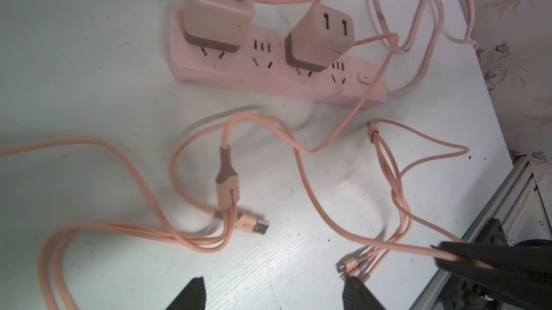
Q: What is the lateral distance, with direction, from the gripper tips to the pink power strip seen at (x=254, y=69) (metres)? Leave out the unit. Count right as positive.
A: -0.018
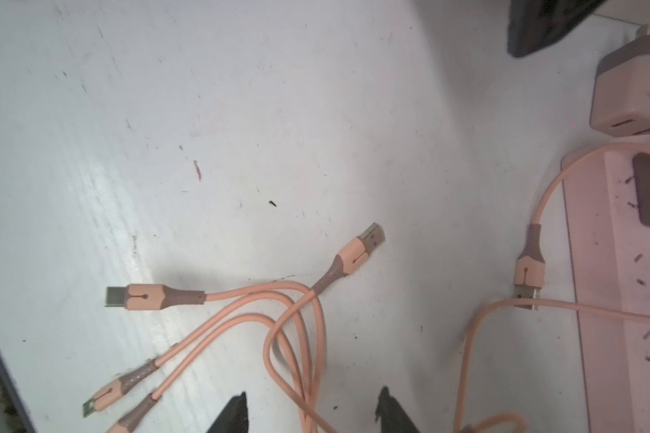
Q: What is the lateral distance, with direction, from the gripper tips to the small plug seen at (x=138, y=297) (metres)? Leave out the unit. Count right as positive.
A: -0.077
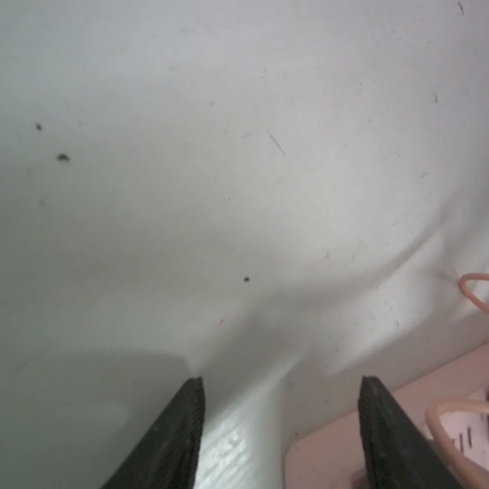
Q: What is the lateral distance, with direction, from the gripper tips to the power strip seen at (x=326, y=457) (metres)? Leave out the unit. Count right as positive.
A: 0.015
